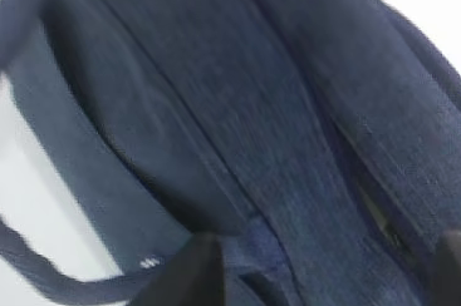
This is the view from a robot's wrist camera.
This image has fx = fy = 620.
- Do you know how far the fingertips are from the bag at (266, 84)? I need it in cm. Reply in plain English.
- Estimated at 10.1 cm.
